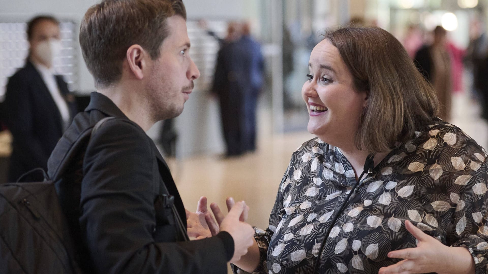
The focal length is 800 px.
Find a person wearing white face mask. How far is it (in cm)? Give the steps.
Pixel: (37, 102)
Endpoints: (29, 179), (48, 17)
Span in pixels = sqrt((48 - 29)^2 + (179 - 17)^2) = 163 px
True span: about 73.9 cm
Distance = focal length * true span / span in pixels = 800 * 73.9 / 163 = 362.7 cm
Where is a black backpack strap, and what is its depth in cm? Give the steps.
Pixel: (77, 147)
Endpoints: (50, 179), (108, 116)
Span in pixels = sqrt((108 - 50)^2 + (179 - 116)^2) = 86 px
True span: about 17.5 cm
Distance = focal length * true span / span in pixels = 800 * 17.5 / 86 = 162.8 cm
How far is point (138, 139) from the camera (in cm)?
165.7
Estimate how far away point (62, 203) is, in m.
1.676
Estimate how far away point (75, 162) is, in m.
1.660
